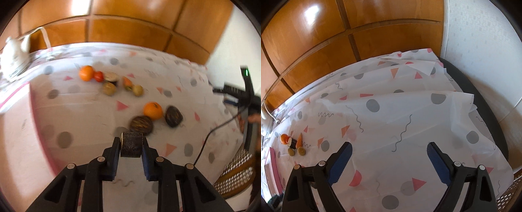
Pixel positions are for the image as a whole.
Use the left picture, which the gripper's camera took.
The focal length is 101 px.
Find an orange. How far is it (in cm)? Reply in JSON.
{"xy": [153, 110], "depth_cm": 18.9}
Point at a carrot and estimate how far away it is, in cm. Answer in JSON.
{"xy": [126, 81], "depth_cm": 24.7}
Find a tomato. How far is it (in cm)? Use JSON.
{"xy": [98, 76], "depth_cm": 22.7}
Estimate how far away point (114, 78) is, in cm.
22.7
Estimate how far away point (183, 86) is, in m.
0.33
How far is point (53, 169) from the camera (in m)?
0.11
